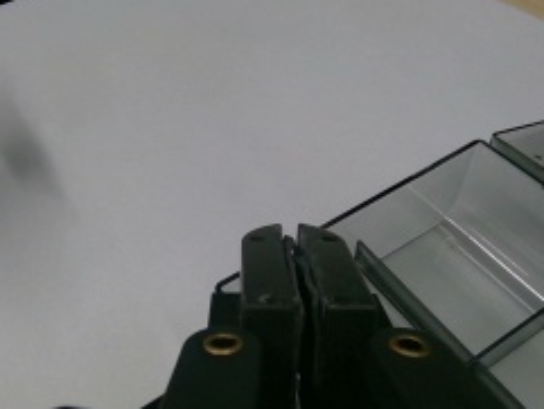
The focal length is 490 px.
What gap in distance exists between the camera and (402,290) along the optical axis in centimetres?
19.7

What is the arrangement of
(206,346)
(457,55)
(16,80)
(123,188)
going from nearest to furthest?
(206,346)
(123,188)
(457,55)
(16,80)

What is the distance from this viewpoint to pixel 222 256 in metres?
0.228

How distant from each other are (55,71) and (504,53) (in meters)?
0.299

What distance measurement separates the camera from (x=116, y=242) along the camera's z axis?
0.780ft

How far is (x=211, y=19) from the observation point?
372 mm

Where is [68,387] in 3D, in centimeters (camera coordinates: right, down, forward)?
(-8.2, 7.4, 19.0)

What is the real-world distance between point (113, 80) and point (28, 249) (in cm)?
14.2

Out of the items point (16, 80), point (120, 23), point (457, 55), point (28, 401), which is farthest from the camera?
point (120, 23)

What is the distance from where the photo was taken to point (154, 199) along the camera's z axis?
25.5 centimetres

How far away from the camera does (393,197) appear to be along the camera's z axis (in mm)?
190

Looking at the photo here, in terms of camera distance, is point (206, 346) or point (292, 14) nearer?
point (206, 346)

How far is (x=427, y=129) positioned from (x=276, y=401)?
22.6 cm

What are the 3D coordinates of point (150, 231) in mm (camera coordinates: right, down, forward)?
(-61, 14, 240)

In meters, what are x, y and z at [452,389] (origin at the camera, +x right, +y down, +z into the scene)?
(0.022, 0.023, 0.061)

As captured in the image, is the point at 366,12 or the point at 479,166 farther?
the point at 366,12

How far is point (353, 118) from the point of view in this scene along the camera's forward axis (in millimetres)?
284

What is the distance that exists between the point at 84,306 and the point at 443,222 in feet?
0.546

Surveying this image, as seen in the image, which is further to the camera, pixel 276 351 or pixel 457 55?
pixel 457 55

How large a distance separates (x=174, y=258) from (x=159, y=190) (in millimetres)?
47

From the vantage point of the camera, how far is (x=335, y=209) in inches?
9.48

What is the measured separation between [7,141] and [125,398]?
0.193 metres

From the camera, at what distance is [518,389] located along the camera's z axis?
0.575 feet
